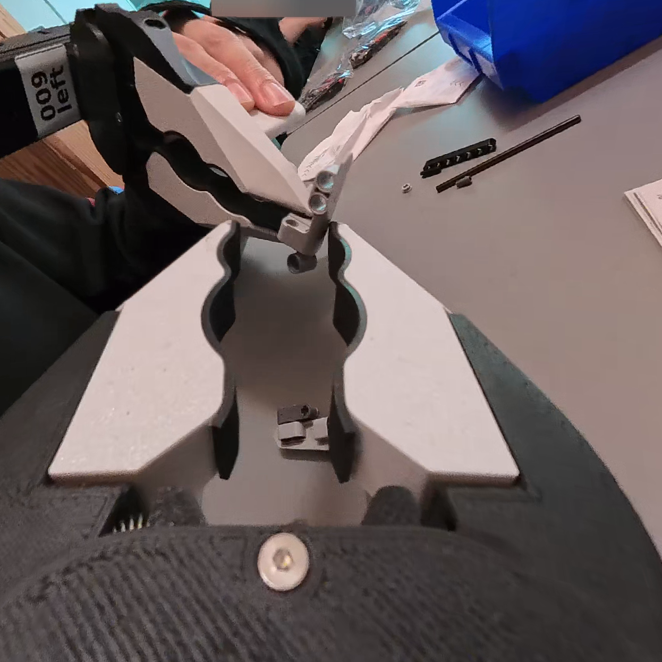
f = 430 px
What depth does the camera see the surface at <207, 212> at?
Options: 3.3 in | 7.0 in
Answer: 7.0 in
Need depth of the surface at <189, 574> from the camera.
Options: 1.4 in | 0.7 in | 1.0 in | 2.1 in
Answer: 2.1 in
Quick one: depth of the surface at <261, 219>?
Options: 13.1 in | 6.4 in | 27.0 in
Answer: 6.4 in
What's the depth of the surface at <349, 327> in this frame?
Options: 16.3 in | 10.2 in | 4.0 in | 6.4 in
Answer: 4.0 in
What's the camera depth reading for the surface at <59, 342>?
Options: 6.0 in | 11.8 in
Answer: 11.8 in
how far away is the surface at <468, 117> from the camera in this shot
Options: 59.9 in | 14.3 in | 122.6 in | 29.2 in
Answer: 14.3 in
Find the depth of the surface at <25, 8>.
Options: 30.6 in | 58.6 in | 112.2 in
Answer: 112.2 in
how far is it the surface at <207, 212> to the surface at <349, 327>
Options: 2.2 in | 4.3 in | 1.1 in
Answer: 4.3 in
